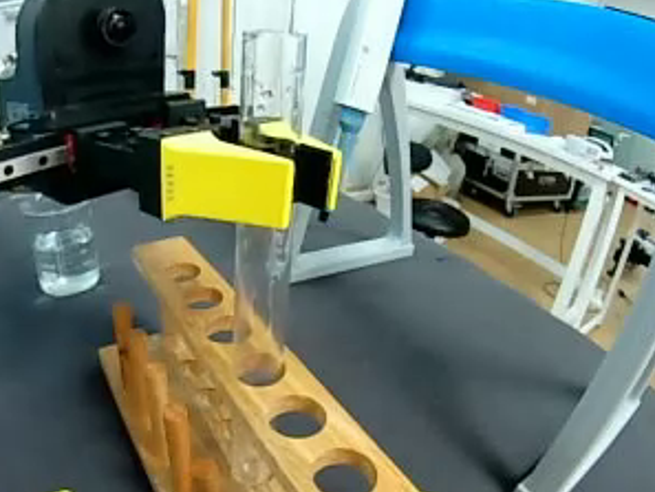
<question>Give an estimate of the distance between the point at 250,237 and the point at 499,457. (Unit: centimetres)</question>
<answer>21.5</answer>
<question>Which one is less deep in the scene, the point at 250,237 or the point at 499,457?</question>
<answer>point at 250,237</answer>
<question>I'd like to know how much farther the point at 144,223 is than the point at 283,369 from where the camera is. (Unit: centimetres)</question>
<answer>32.6</answer>
